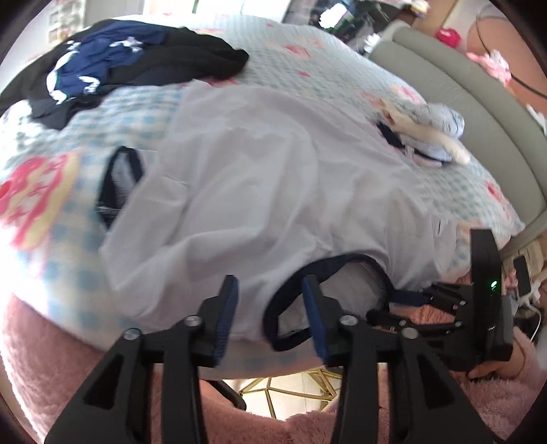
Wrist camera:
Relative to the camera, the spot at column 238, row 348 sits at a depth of 13.1 cm.
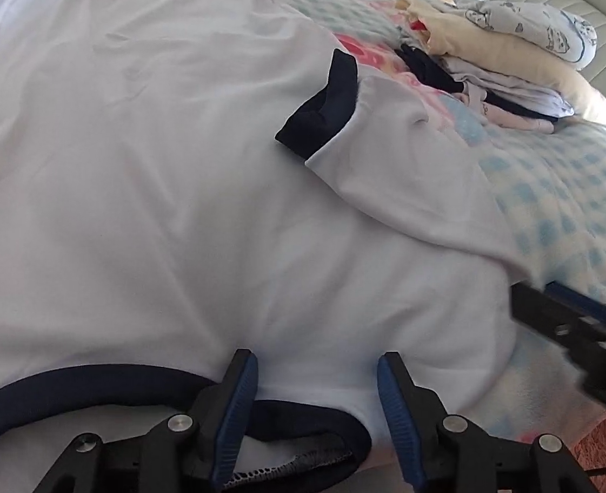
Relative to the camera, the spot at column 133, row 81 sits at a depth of 14.2 cm.
